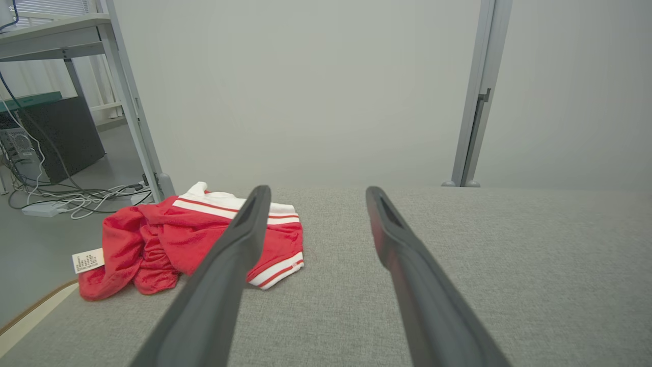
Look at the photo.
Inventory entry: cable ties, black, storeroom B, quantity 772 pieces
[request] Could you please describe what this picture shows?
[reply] A crumpled red and white piece of fabric lies on a grey textured surface in front of a pale panel, with two dark gripper fingers in the foreground and a desk, a dark box and tangled cables at the left.
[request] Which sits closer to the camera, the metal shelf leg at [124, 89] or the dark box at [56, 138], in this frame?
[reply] the metal shelf leg
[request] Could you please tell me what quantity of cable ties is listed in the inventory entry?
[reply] The entry lists 772 pieces.
